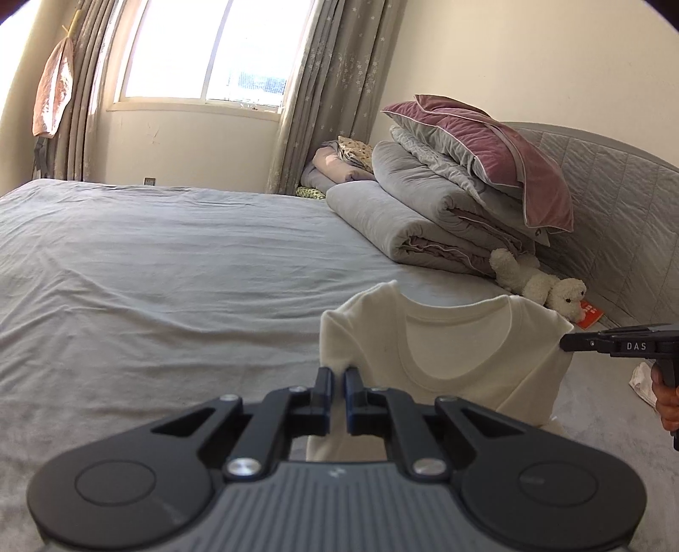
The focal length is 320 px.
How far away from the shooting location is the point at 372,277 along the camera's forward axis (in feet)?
2.238

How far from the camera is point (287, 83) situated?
2030 mm

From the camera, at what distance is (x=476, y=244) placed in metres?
0.867

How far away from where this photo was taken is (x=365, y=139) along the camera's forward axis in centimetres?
238.8

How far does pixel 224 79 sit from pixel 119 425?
8.394 ft

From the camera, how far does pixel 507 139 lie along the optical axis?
0.656m

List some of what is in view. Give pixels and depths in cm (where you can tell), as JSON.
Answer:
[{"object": "cream white T-shirt", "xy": [458, 361]}, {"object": "padded headboard", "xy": [615, 204]}, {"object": "grey bed", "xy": [169, 263], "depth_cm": 52.5}, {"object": "red packet", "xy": [590, 316], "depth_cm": 73.0}, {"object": "pink pillow", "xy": [501, 148], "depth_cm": 64.8}, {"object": "white plush toy", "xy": [539, 284], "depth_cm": 74.1}]

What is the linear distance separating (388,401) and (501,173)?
73.2 centimetres

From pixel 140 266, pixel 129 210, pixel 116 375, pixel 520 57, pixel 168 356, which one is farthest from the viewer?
pixel 520 57

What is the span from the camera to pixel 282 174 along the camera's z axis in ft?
7.208

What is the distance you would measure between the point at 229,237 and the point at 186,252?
0.478 feet

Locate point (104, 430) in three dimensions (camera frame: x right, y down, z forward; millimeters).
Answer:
(-203, 114, 204)

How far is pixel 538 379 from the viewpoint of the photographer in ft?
0.807

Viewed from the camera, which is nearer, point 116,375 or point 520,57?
point 116,375

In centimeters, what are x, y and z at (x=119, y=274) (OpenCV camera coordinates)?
(-36.5, -4.3, 44.2)

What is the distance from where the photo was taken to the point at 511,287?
0.809 meters

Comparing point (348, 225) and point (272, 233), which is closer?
point (272, 233)

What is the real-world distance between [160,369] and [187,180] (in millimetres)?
2212
